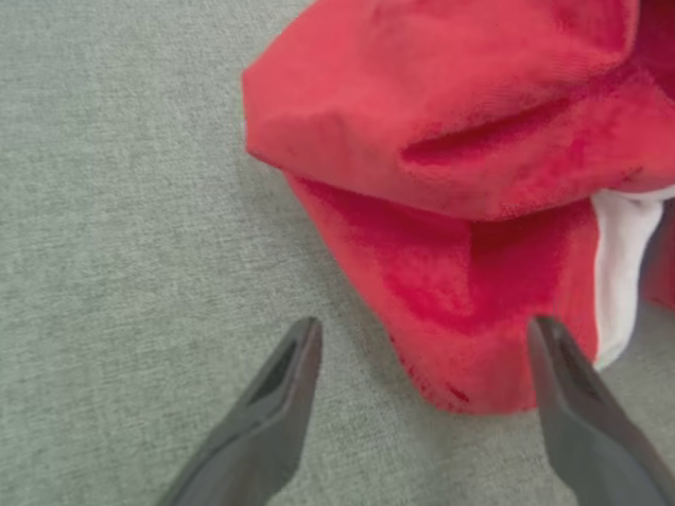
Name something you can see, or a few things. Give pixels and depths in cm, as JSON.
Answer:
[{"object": "crumpled garment", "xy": [502, 106], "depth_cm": 9.5}]

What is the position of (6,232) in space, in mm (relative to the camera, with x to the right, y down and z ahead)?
(-89, -5, 153)

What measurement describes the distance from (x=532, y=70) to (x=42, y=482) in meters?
0.134

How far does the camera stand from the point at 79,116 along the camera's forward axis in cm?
18.4

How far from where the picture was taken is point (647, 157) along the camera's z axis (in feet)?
0.347

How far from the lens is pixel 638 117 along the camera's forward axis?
10.7cm

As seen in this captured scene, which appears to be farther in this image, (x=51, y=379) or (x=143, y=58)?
(x=143, y=58)

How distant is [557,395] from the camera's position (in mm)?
80

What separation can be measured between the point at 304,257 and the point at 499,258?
0.060 metres

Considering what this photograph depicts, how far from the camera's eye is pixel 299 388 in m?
0.091

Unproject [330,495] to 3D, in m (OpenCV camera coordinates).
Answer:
(-0.002, 0.060, 0.122)

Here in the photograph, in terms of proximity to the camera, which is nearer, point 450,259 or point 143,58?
point 450,259

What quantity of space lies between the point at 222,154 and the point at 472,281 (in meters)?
0.097

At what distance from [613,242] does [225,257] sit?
107 mm

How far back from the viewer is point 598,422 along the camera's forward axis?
7.1 cm

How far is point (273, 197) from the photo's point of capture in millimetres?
172

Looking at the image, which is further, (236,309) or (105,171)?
(105,171)

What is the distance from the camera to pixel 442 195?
0.105 meters
